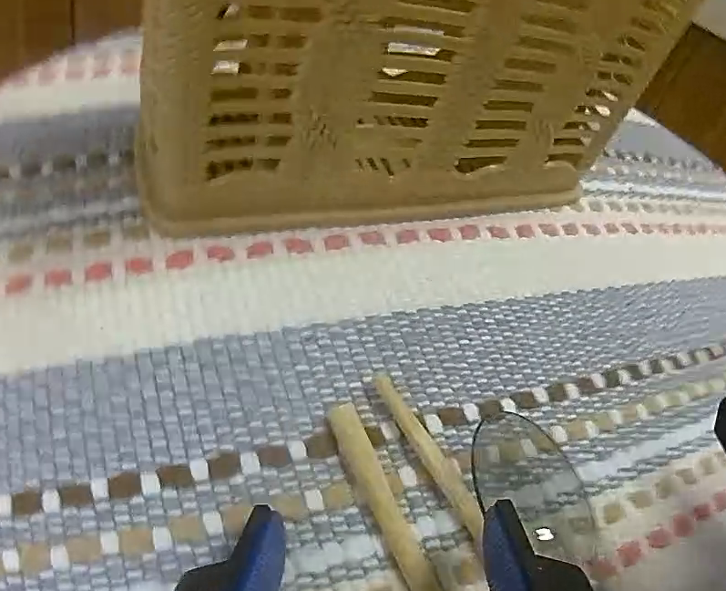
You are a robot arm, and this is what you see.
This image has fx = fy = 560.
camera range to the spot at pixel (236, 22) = 12.6 centimetres
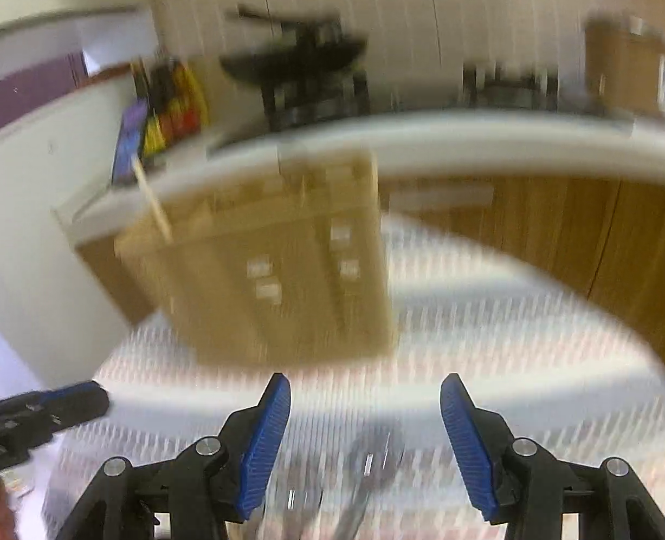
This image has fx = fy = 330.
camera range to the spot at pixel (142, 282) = 22.2 centimetres
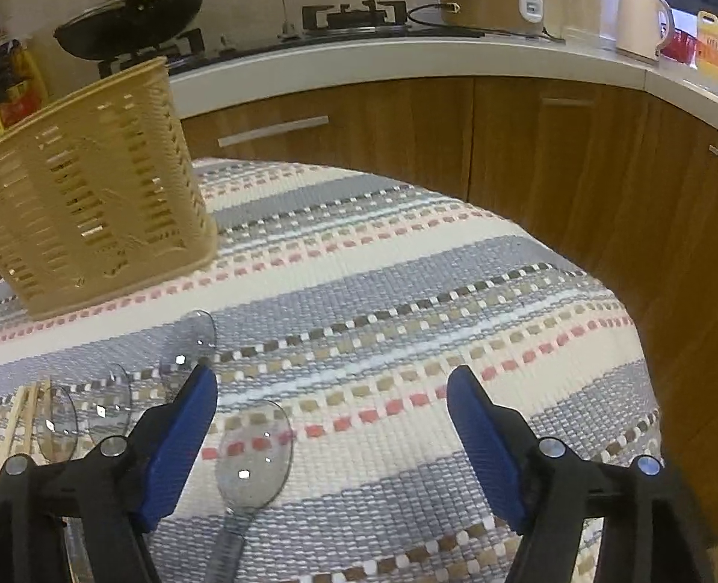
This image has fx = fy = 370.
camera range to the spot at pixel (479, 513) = 12.8 centimetres
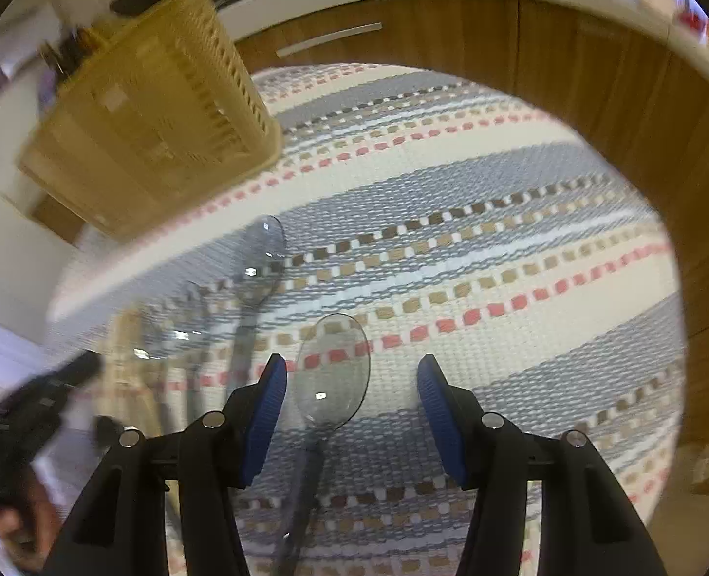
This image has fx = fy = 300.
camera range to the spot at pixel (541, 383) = 11.0 centimetres
